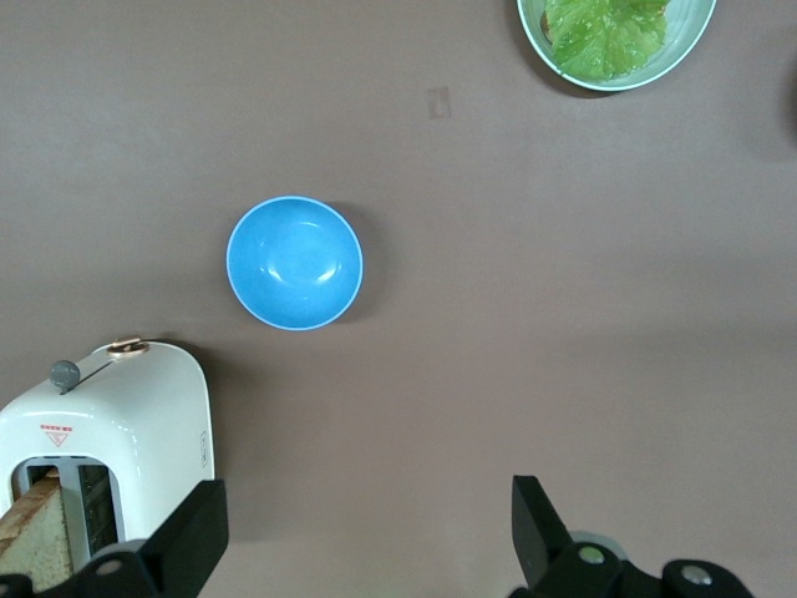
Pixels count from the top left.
The fingertips would draw level with the toaster after a forward move of 0.235 m.
From the hand's current position, the toaster is to the left.
